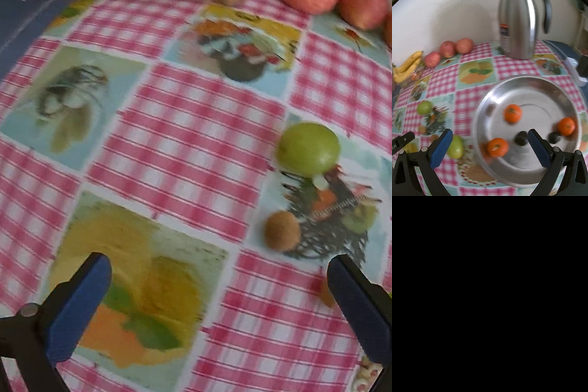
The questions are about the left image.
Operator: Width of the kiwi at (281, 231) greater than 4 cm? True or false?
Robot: False
